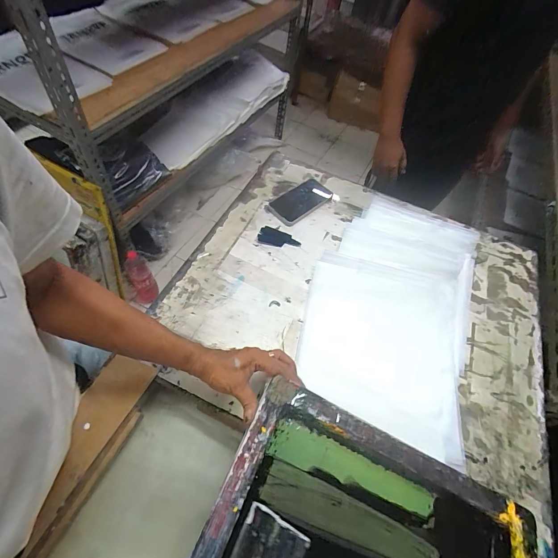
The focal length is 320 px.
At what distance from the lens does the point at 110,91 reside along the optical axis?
0.95 m

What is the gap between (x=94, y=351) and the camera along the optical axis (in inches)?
22.74

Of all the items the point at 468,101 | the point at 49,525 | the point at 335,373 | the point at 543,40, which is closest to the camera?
the point at 49,525

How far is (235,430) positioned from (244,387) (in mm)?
115

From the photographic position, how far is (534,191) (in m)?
1.28

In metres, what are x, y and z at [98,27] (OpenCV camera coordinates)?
(-0.614, -0.856, 1.080)

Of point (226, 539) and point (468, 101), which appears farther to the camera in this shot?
point (468, 101)

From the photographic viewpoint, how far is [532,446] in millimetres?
514

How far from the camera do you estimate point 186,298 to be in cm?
58.9

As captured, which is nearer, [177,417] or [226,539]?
[226,539]

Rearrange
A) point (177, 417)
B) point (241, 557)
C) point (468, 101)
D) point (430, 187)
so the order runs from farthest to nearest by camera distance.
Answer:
point (430, 187) → point (468, 101) → point (177, 417) → point (241, 557)

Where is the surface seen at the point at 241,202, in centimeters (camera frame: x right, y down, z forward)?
(-8.6, -17.8, 73.5)

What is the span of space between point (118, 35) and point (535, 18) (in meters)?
1.19

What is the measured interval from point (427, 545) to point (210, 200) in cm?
158.5

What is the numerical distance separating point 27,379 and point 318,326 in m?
0.44

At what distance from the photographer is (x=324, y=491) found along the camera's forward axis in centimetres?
41.2

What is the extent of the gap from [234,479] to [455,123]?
4.108 feet

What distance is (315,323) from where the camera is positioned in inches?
23.56

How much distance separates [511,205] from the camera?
1.30m

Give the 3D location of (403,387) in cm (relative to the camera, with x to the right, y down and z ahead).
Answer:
(21.4, 18.7, 54.6)

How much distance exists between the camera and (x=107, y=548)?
42.5 cm

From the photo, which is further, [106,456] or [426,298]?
[426,298]

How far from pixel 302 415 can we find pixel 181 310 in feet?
0.93
